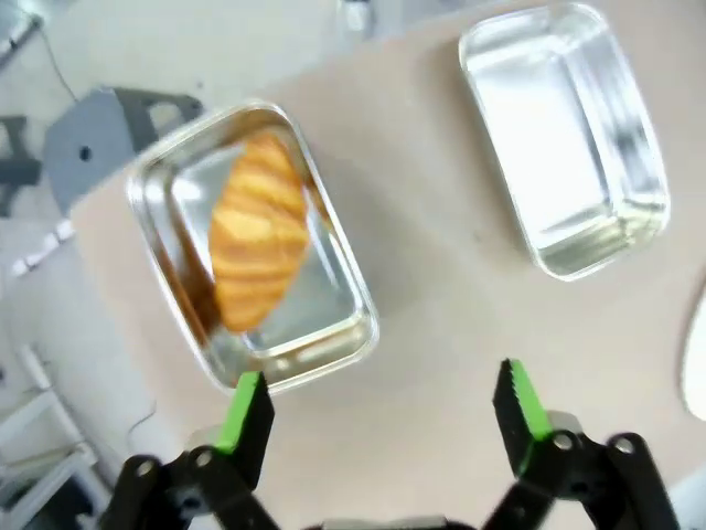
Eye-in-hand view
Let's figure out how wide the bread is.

0.069 meters

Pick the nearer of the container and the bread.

The bread

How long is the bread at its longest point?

0.139 meters

